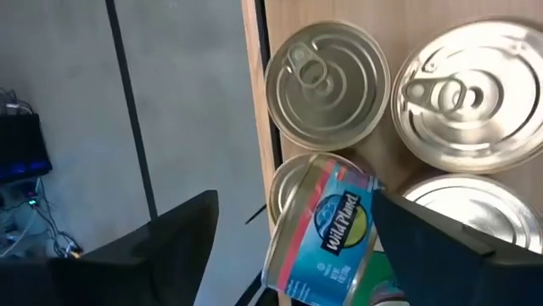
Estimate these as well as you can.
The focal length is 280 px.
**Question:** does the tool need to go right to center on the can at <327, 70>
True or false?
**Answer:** True

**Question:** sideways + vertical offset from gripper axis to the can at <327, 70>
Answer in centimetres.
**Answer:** It's 2.5 centimetres right and 4.6 centimetres up in the gripper's frame.

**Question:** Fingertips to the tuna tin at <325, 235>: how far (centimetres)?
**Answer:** Something like 4.7 centimetres.

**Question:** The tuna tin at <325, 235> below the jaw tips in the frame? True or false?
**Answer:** True.

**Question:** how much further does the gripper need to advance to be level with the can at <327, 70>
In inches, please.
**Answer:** Approx. 3.8 inches.

